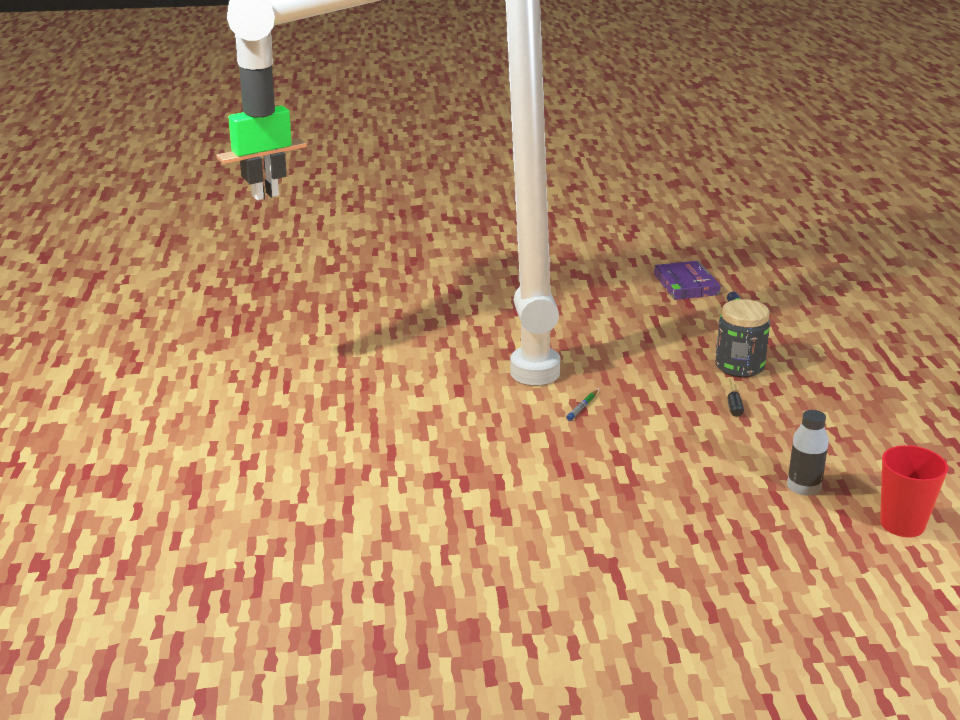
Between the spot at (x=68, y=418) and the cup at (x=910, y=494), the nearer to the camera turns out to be the cup at (x=910, y=494).
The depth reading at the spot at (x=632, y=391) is 6.1 feet.
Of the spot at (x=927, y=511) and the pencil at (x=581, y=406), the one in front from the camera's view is the spot at (x=927, y=511).
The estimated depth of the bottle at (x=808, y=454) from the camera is 5.2 feet.
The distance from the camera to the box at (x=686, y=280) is 7.1 feet.
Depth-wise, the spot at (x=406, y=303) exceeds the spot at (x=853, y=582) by 2.2 feet.
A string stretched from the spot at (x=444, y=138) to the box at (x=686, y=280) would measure 3.2 feet.
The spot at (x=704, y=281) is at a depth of 7.1 feet.
